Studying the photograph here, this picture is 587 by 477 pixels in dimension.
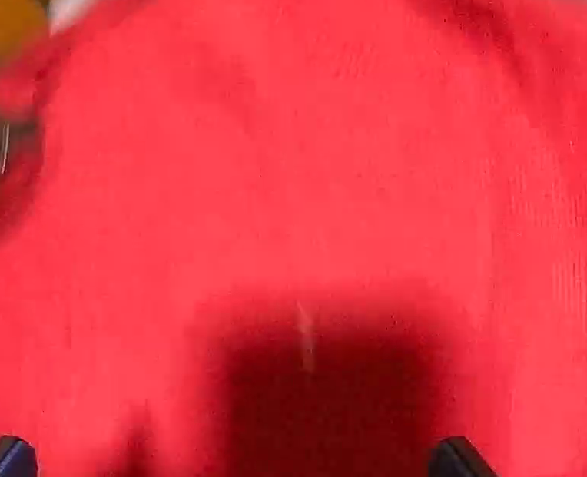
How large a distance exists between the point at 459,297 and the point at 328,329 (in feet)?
0.188

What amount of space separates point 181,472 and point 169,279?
99 mm

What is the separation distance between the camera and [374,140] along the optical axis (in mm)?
233

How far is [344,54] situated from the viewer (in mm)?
270

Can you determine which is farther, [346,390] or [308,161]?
[308,161]

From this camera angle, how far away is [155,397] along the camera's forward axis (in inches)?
8.32

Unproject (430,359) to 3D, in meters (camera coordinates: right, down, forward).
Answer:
(0.055, 0.046, 0.176)

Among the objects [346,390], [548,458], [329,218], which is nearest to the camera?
[548,458]

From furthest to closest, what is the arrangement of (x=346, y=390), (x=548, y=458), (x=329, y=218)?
1. (x=329, y=218)
2. (x=346, y=390)
3. (x=548, y=458)

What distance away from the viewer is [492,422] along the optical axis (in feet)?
0.512

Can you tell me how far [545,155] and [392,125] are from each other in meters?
0.078

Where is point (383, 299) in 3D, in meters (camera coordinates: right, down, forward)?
(0.038, 0.025, 0.196)

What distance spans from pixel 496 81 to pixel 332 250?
13.0 cm

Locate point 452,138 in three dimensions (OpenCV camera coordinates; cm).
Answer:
(7.8, -5.0, 21.9)

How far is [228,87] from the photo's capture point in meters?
0.293

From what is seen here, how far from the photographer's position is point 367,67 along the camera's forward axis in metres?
0.259

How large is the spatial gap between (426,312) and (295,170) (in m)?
0.101

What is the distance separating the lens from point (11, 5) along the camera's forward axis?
1085 millimetres

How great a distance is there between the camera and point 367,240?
21.2cm

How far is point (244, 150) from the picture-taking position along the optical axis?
0.860 ft

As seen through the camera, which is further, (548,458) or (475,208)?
(475,208)

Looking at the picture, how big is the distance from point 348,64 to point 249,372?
181mm

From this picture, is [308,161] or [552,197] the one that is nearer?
[552,197]
